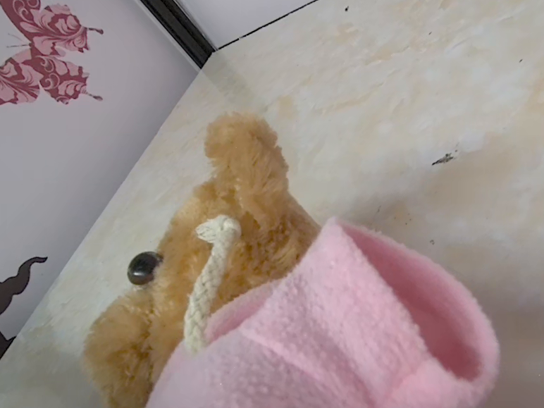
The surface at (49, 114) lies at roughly 736 mm from the camera.
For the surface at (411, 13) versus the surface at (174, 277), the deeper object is the surface at (411, 13).
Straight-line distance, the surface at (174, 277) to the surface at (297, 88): 360 mm.
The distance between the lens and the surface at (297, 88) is 503 mm.
